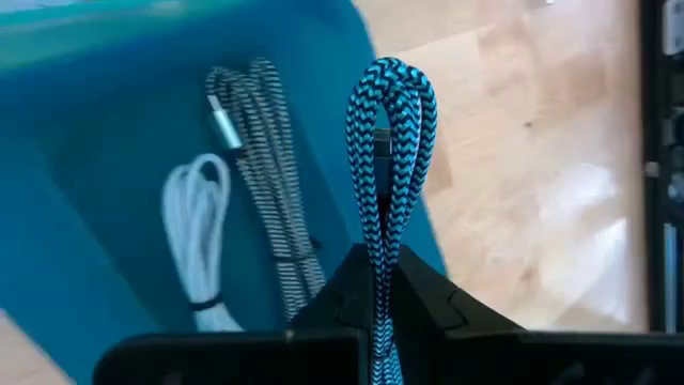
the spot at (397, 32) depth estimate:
20.3 cm
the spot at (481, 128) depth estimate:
24.9 cm
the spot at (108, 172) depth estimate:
14.1 cm
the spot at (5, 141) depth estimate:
11.9 cm
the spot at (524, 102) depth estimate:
26.8 cm
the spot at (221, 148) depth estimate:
16.1 cm
